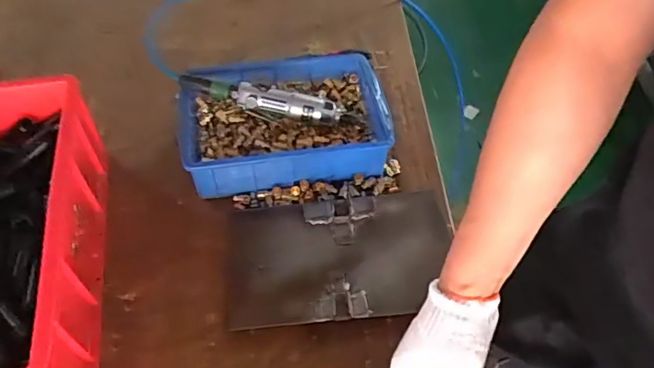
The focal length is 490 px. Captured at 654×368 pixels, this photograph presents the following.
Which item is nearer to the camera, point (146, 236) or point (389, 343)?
point (389, 343)

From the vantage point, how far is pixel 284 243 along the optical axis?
651 mm

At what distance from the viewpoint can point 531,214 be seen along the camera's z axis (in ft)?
1.348

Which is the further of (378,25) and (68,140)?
(378,25)

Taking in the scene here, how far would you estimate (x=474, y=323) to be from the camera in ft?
1.327

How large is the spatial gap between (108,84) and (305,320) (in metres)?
0.598

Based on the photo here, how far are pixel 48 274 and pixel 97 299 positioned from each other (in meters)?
0.088

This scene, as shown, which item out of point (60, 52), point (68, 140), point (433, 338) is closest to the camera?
point (433, 338)

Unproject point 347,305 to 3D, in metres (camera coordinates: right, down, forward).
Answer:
(0.025, 0.146, 0.592)

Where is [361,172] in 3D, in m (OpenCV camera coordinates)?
(0.051, -0.017, 0.712)

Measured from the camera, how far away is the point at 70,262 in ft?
1.845

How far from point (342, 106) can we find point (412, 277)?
29.3 centimetres

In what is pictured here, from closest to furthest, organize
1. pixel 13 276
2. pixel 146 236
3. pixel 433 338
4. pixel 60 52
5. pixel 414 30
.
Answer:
1. pixel 433 338
2. pixel 13 276
3. pixel 146 236
4. pixel 60 52
5. pixel 414 30

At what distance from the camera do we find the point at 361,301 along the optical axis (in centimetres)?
59.7

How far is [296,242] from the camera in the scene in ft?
2.142

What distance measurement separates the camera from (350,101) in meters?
0.769

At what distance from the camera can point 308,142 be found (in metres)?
0.722

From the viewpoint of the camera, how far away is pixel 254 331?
1.927 feet

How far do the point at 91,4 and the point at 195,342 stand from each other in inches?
29.88

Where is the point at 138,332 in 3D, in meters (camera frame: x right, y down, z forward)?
(-0.225, 0.178, 0.585)

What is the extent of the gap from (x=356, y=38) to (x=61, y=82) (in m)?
0.584

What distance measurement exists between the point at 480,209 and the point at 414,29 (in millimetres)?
1483

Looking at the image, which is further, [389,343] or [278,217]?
[278,217]
